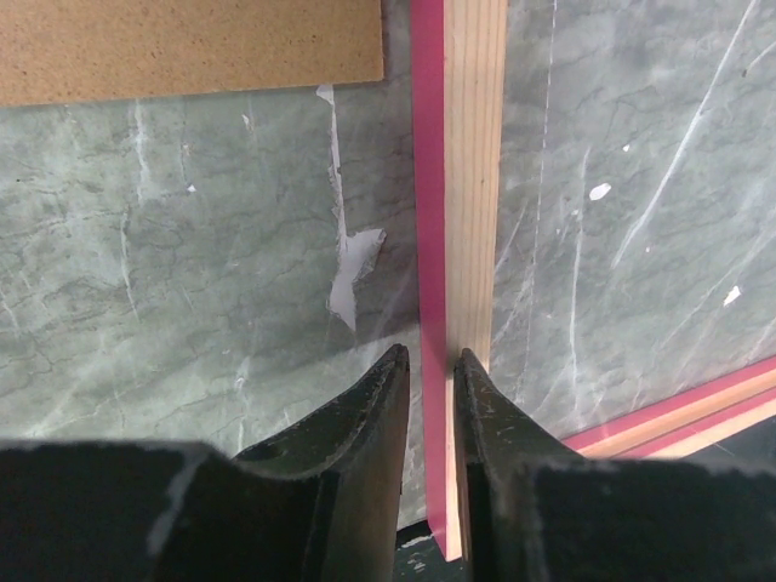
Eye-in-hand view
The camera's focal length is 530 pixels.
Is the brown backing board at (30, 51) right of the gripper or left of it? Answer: Left
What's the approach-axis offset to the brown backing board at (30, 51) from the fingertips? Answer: Approx. 8 millimetres
